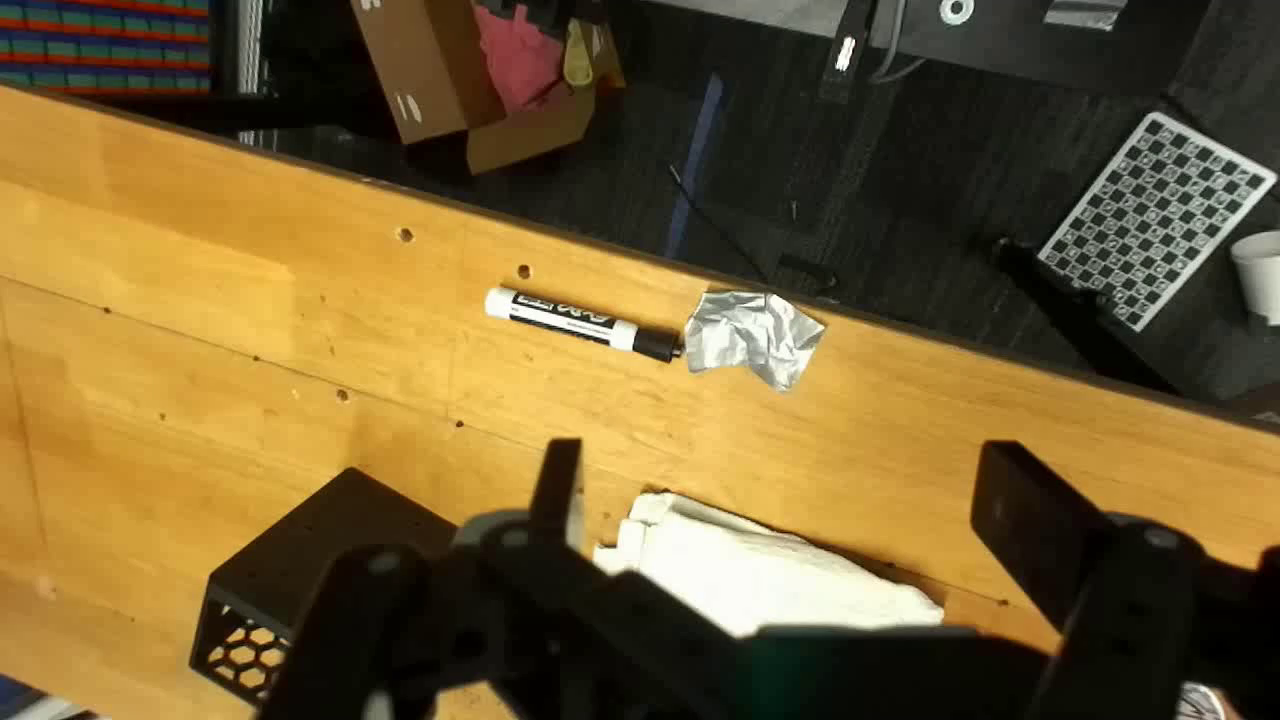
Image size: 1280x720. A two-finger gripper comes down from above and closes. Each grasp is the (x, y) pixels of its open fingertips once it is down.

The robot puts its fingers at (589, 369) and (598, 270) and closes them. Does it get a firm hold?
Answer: Yes

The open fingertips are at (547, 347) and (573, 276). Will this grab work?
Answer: Yes

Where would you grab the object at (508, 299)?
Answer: [[582, 348], [592, 291]]

